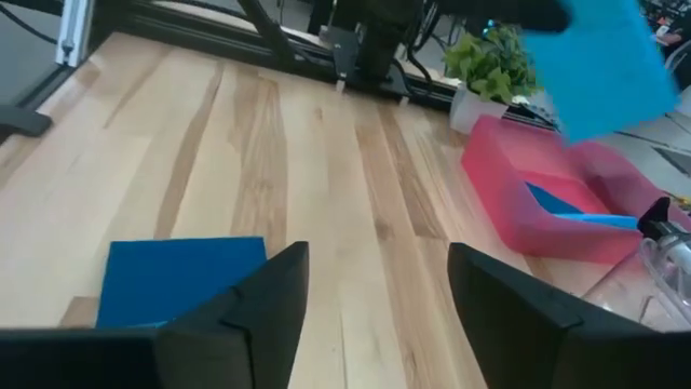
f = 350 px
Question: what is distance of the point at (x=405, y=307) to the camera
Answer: About 0.305 meters.

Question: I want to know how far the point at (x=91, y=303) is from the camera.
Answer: About 0.236 meters.

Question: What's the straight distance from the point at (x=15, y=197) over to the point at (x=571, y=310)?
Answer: About 0.374 meters.

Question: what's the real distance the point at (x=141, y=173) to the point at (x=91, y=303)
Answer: About 0.142 meters.

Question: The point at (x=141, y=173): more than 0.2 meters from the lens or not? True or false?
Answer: True.

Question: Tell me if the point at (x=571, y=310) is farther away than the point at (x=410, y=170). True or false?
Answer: False.

